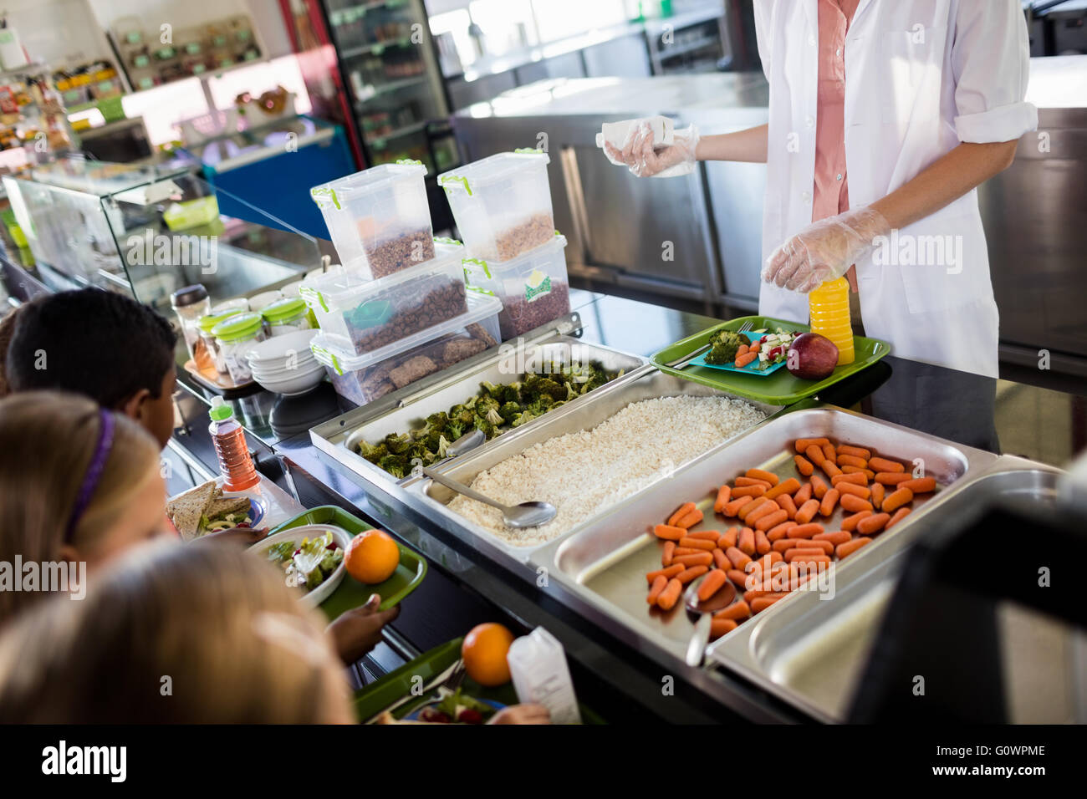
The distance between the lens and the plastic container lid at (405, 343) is 200.2 cm.
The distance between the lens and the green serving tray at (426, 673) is 136.4 cm.
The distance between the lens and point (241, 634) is 100.7 cm.
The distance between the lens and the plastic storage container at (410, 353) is 203.2 cm.
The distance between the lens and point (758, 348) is 177.9 cm.
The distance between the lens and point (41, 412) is 120.4 cm.
